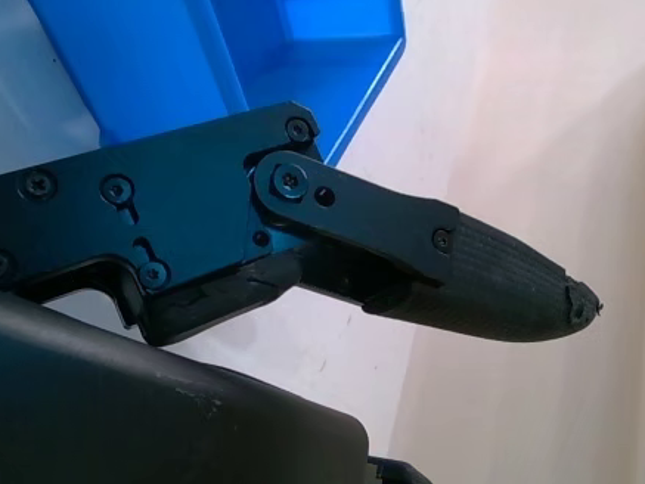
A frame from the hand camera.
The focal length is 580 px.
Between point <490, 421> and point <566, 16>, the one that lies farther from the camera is point <566, 16>.
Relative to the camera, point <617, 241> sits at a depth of 492 mm.
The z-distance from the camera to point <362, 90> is 257 mm.
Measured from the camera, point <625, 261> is 480 mm away.
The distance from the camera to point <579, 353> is 450 mm.
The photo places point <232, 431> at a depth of 68 mm.
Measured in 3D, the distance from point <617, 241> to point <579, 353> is 110 mm.
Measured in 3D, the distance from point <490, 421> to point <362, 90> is 304 mm.
